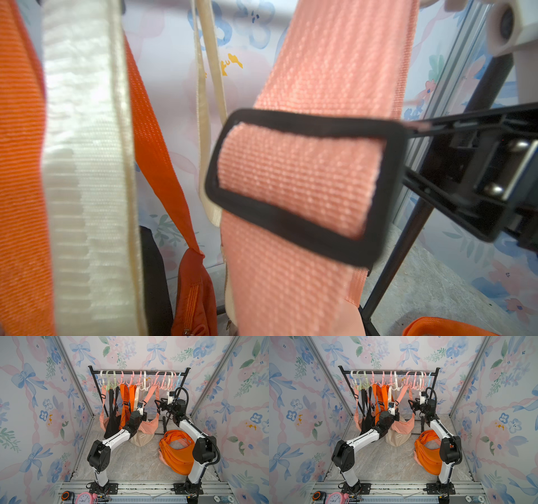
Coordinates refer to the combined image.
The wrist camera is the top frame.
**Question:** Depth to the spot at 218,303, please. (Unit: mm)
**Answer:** The camera is 387 millimetres from the spot at 218,303.

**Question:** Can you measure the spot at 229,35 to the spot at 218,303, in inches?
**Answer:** Straight line: 18.2 inches.

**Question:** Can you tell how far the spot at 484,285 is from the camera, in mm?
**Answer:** Its depth is about 484 millimetres.

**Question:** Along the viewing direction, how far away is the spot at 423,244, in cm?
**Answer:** Close to 61.0 centimetres.

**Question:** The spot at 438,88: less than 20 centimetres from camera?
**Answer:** No

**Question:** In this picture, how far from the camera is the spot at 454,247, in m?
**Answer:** 0.533 metres from the camera.

